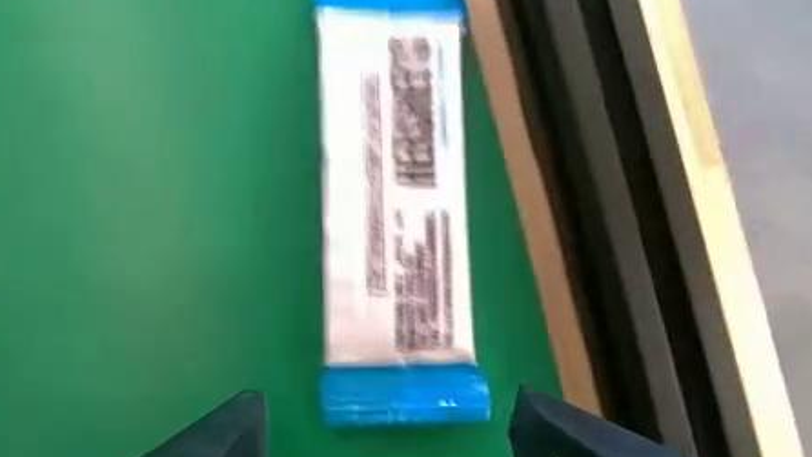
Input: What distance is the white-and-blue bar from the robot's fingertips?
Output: From the fingertips, the distance to the white-and-blue bar comes to 1.6 inches.
